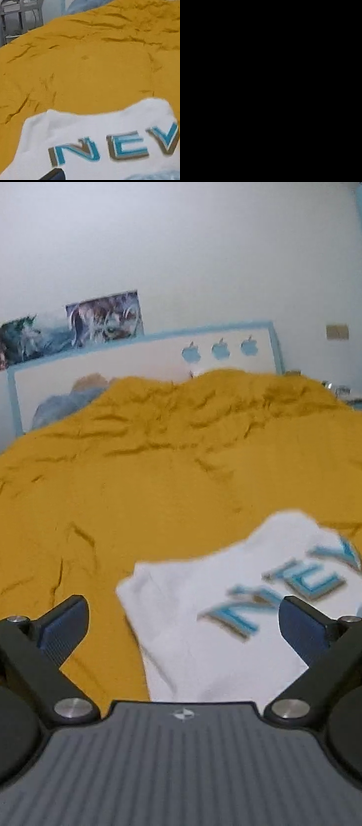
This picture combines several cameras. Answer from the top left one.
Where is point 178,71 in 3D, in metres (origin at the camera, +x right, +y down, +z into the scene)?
(0.259, -0.058, 0.711)

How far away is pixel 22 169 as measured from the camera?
1.052ft

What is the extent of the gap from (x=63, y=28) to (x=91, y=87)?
80.2 centimetres

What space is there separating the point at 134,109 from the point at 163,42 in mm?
743

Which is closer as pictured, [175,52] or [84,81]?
[84,81]

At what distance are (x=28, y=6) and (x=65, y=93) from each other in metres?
1.557

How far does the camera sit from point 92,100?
60.7 cm

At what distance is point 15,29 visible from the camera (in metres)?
2.154

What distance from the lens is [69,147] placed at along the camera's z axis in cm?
35.8

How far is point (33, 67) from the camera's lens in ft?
2.990

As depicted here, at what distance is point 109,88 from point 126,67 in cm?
16.8

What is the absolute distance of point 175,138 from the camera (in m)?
0.348

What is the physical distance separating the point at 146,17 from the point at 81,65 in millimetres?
833

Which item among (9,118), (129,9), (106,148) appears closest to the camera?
(106,148)

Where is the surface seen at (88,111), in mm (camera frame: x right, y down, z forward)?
(-3, 48, 560)

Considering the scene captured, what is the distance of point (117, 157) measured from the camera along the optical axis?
1.089 ft

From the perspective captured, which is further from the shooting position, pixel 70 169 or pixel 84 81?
pixel 84 81

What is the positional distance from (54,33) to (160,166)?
113.4 centimetres

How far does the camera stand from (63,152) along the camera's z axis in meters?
0.345

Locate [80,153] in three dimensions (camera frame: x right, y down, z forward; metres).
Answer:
(-0.014, 0.087, 0.342)

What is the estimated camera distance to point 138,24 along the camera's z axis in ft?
4.901

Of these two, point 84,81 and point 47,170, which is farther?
point 84,81

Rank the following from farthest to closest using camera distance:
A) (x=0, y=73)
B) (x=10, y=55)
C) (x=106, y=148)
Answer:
(x=10, y=55)
(x=0, y=73)
(x=106, y=148)
